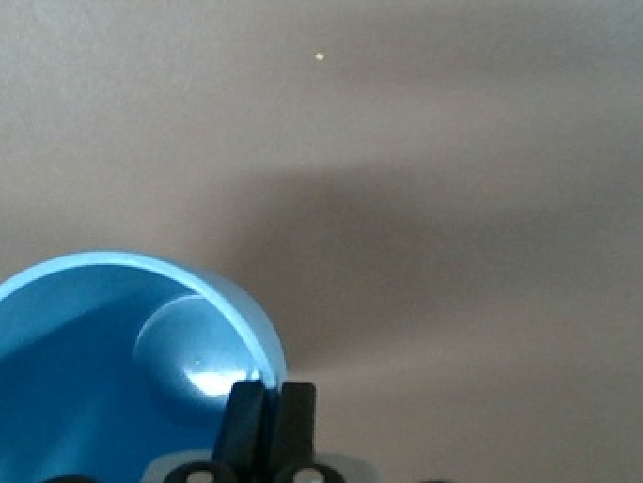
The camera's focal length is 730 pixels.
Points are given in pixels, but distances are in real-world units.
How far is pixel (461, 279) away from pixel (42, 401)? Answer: 17.3 cm
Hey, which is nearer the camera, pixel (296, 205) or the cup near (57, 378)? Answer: the cup near (57, 378)
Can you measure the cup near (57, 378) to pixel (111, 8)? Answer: 14.2 cm
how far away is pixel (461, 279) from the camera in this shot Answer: 30.7 cm
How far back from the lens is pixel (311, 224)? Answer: 29.9 cm
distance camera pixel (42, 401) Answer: 20.2 cm
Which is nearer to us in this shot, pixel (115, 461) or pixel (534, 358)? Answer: pixel (115, 461)
